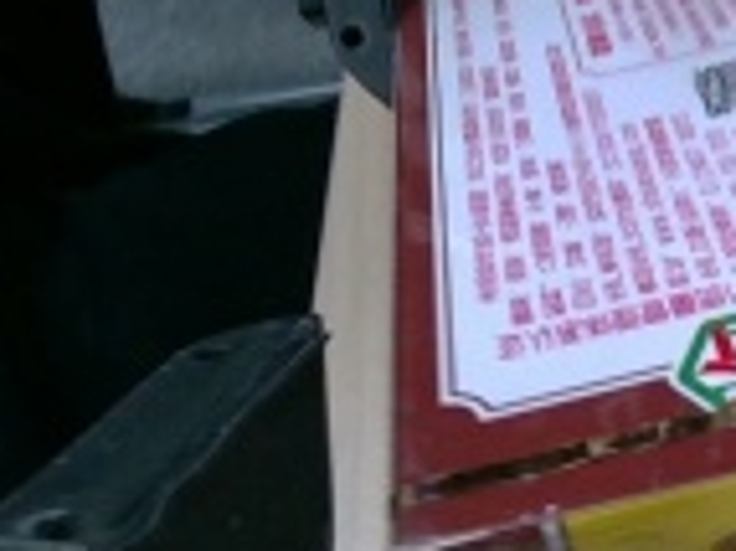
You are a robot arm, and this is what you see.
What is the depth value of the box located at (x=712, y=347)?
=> 92 millimeters.
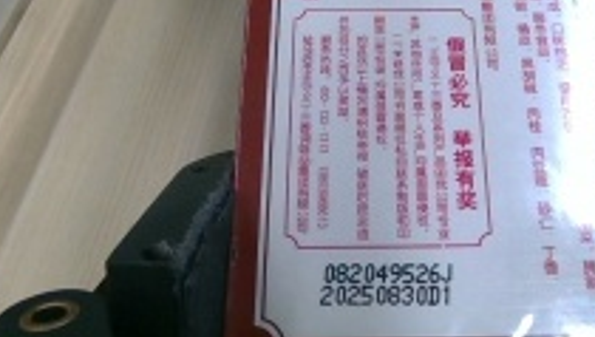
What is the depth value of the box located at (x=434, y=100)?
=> 86 millimeters.
